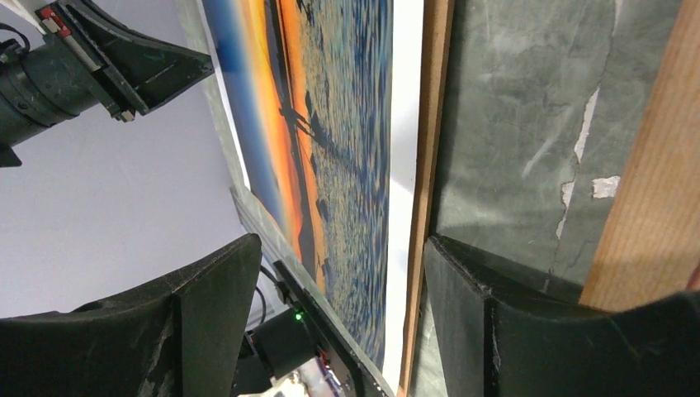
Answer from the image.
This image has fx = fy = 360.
The 3D distance between the surface at (507, 102) and the surface at (574, 291) comes to 5.7 cm.
Relative to the camera, the surface at (507, 102) sits at a depth of 9.7 cm.
The estimated distance from the surface at (217, 144) to the surface at (312, 176) is 38.1 cm.
The 3D distance between the surface at (190, 322) and the surface at (408, 266) comes to 10.4 cm.
Along the camera's viewing axis, the surface at (190, 322) is 8.6 cm out.
Along the camera's viewing axis, the surface at (408, 266) is 16.7 cm out.
In this image, the surface at (312, 176) is behind the surface at (574, 291) by roughly 13.7 cm.
